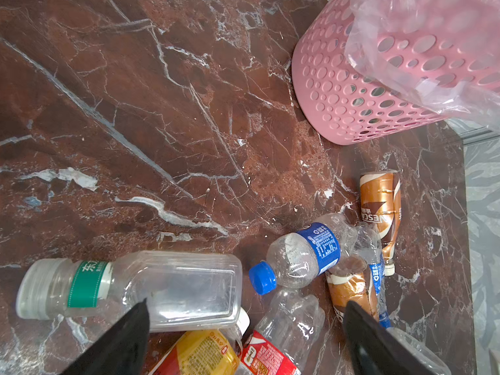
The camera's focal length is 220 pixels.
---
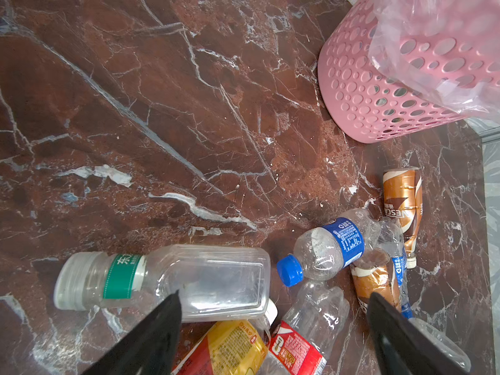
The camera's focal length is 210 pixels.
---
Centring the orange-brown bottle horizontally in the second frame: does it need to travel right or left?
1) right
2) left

2

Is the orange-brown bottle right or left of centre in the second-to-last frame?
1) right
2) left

1

